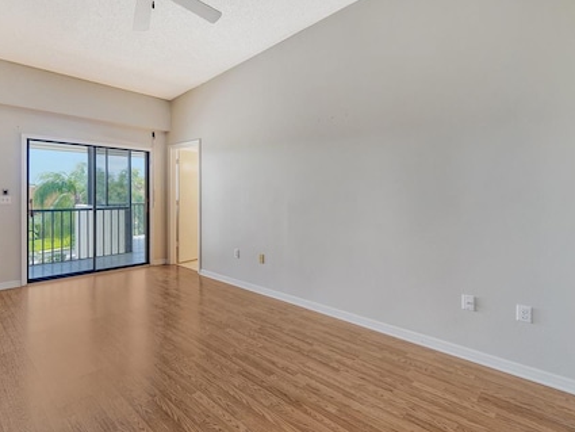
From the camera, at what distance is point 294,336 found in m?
2.88

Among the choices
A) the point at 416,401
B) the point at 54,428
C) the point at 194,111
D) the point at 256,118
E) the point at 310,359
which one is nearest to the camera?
the point at 54,428

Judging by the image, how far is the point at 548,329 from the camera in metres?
2.42

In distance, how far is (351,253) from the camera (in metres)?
3.30

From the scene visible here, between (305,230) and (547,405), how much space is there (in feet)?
7.25

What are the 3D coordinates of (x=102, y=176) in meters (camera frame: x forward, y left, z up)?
(4.70, 3.01, 0.63)

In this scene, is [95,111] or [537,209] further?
[95,111]

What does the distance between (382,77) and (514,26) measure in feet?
3.04

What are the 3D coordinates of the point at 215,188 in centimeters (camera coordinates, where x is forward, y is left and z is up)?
(470, 112, 42)

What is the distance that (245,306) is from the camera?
3554 mm

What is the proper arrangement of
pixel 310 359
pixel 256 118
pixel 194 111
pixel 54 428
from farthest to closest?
pixel 194 111 > pixel 256 118 > pixel 310 359 > pixel 54 428

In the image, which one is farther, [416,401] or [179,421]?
[416,401]

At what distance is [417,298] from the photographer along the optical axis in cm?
292

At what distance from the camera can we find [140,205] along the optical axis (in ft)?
17.2

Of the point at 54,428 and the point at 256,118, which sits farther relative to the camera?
the point at 256,118

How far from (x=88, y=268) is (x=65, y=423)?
3.68 meters

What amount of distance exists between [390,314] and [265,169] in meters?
2.11

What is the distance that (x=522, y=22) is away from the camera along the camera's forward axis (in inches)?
94.5

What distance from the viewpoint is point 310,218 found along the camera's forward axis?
359cm

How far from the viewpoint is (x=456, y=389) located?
2268mm

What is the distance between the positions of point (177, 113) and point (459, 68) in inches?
164

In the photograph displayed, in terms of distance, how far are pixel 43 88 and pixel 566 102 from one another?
531 cm

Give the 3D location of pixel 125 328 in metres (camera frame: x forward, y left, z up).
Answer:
(2.77, 1.52, -1.04)
